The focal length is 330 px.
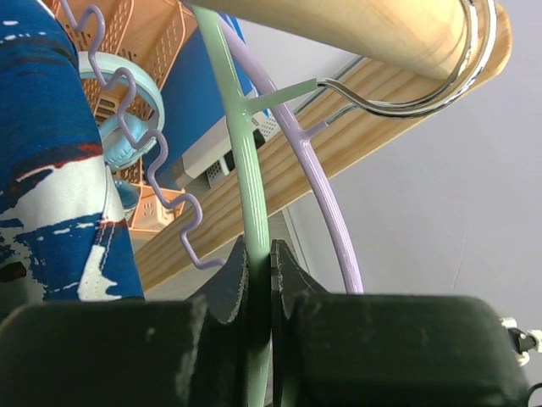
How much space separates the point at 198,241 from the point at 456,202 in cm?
63.2

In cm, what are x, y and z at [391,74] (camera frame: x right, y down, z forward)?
(6.3, -6.9, 17.4)

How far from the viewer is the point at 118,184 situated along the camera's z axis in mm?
524

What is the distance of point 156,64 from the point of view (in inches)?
23.86

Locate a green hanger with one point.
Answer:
(241, 162)

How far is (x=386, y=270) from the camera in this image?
0.83 metres

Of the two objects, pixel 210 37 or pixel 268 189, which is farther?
pixel 268 189

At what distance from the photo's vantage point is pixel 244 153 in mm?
123

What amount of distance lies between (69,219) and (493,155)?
2.515 ft

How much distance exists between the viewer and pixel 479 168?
69.5 cm

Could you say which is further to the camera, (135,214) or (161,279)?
(135,214)

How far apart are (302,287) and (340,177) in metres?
0.86

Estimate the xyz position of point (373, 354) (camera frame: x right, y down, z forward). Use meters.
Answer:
(0.009, 0.014, 0.031)

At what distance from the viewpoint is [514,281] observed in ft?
2.12

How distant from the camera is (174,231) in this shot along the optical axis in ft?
1.06

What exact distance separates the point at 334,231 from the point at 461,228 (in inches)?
26.70

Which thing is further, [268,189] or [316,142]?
[268,189]

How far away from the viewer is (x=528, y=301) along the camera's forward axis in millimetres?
631
